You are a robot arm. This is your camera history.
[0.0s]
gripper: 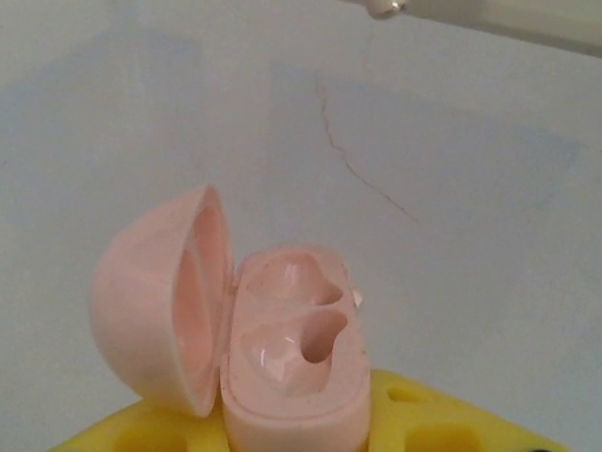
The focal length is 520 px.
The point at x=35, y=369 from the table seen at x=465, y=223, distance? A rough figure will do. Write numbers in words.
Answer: twenty-three centimetres
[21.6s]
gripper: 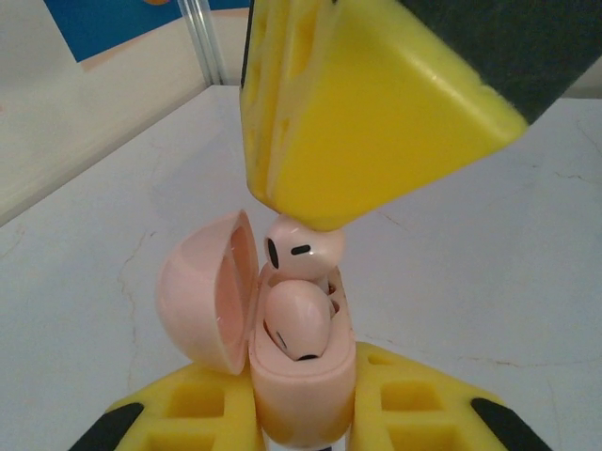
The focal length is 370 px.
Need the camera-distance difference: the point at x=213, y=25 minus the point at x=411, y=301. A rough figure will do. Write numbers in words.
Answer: forty-four centimetres
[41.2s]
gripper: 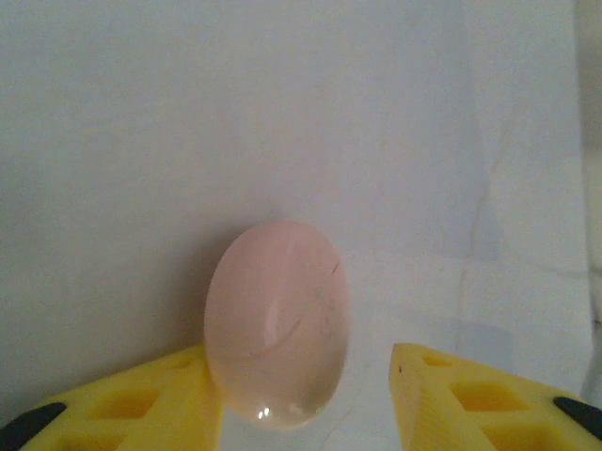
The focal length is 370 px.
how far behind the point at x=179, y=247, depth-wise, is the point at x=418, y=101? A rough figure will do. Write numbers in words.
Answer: seven centimetres
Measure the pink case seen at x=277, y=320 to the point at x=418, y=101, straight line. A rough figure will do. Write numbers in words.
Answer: twelve centimetres
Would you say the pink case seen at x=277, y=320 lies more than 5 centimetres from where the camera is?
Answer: yes
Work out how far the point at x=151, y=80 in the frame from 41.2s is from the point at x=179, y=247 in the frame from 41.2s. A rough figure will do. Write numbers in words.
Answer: four centimetres
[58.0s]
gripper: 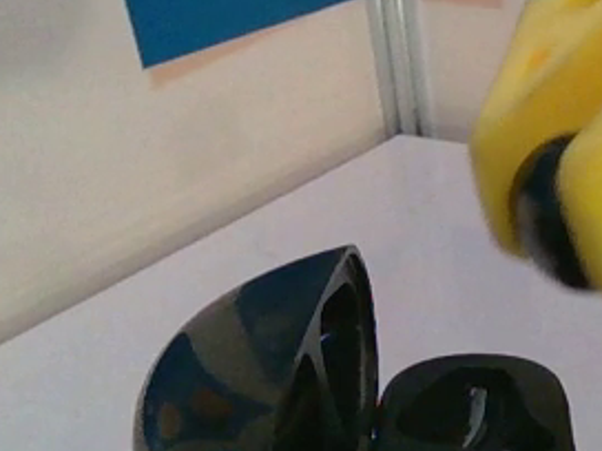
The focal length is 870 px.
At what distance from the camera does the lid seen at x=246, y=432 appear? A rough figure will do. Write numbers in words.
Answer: seven centimetres
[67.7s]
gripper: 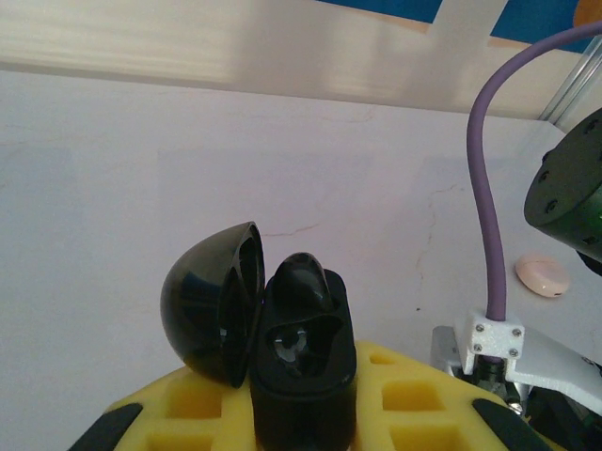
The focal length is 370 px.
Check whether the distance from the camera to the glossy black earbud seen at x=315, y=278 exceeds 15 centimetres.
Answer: no
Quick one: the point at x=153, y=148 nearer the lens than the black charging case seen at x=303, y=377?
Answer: no
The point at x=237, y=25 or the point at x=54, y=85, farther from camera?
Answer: the point at x=237, y=25
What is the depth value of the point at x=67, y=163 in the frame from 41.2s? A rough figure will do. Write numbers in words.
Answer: seven centimetres
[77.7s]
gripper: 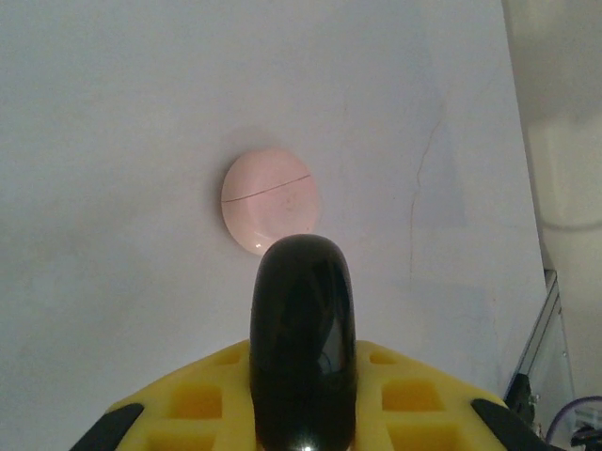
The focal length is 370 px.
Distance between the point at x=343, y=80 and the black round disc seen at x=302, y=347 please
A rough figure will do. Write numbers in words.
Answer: twenty centimetres
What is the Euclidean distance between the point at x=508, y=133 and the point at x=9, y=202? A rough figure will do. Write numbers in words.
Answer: forty-seven centimetres
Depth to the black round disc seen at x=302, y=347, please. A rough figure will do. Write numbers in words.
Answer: six centimetres
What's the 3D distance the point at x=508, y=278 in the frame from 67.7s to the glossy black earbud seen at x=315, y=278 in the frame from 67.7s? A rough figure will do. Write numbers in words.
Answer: thirty-five centimetres
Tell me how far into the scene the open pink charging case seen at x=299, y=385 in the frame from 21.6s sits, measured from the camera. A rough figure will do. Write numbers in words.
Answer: six centimetres
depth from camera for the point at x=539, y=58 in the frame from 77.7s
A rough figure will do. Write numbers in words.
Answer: forty-seven centimetres
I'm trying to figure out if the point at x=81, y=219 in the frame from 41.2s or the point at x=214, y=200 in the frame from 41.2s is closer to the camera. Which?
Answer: the point at x=81, y=219 in the frame from 41.2s
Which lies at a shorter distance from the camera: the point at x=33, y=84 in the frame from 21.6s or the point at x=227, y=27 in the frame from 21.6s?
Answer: the point at x=33, y=84 in the frame from 21.6s
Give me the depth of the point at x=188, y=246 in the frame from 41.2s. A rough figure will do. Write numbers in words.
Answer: nine centimetres
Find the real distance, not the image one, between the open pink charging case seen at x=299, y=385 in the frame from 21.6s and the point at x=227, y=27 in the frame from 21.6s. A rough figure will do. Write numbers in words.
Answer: eighty centimetres
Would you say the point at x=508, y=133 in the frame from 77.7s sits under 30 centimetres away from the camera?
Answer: no
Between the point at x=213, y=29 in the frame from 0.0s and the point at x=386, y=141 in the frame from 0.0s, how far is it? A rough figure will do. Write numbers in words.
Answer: twenty-three centimetres
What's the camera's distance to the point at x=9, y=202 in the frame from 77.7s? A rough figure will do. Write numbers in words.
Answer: eleven centimetres
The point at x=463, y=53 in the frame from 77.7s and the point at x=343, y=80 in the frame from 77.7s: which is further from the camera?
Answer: the point at x=463, y=53 in the frame from 77.7s
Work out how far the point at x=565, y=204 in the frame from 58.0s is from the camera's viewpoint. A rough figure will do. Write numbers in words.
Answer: seven centimetres
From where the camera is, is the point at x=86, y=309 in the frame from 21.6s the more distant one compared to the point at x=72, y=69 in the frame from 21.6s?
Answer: no
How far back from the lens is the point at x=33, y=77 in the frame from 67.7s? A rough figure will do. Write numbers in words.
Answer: forty-four centimetres
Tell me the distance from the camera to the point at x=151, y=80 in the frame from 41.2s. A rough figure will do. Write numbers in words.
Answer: eight centimetres
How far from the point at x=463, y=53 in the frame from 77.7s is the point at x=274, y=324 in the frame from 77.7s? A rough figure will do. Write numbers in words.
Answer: thirty-seven centimetres
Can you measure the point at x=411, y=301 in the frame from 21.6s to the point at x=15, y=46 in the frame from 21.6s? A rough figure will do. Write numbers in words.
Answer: fifty-nine centimetres
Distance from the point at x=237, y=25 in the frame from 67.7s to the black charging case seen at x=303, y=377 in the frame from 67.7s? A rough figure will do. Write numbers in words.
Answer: fifty-four centimetres
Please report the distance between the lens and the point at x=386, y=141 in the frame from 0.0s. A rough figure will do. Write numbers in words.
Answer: thirty-six centimetres
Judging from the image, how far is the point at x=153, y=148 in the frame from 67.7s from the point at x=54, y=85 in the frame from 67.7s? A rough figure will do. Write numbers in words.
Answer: seventeen centimetres
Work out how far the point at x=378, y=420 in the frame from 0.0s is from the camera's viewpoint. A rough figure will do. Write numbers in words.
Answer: seven centimetres
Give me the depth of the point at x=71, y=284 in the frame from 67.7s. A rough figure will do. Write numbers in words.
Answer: twenty-five centimetres
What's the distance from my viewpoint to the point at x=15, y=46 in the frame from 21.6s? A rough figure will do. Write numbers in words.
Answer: forty-nine centimetres
